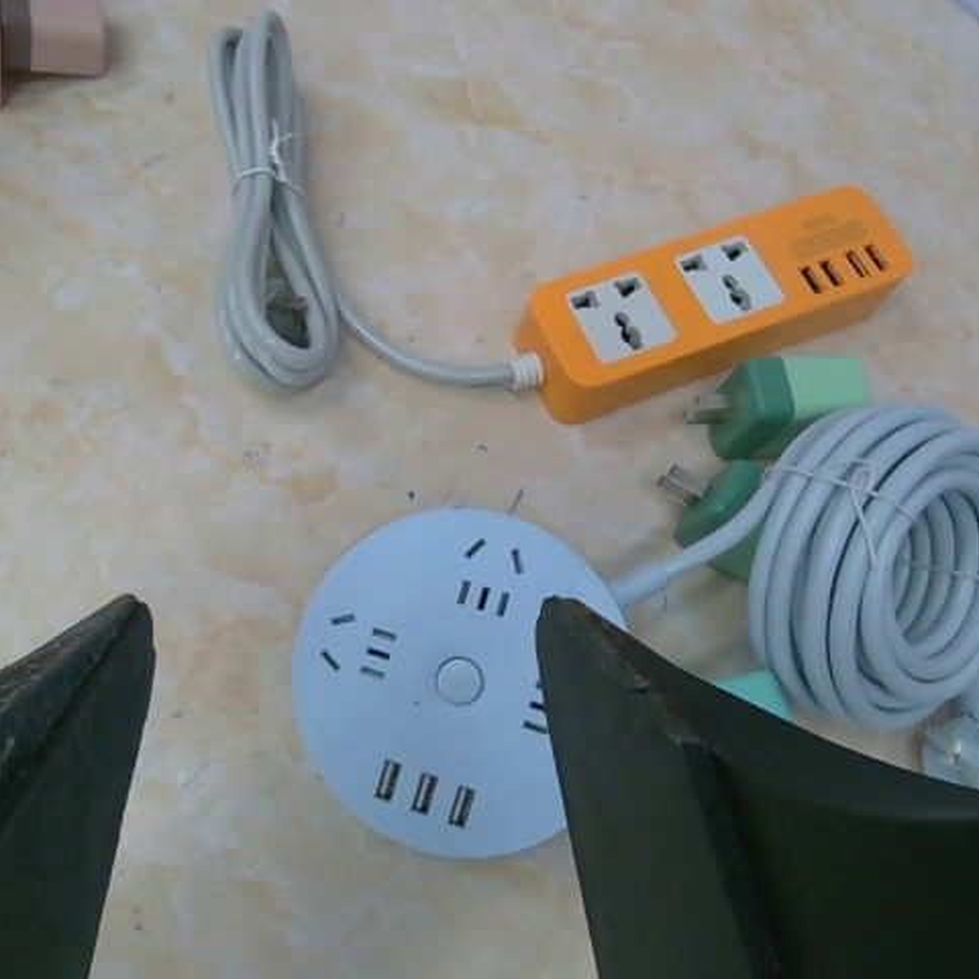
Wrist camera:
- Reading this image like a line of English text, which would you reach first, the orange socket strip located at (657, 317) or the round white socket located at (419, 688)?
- The round white socket
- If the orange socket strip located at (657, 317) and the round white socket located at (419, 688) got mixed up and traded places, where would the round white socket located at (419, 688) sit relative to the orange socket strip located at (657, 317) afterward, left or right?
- Right
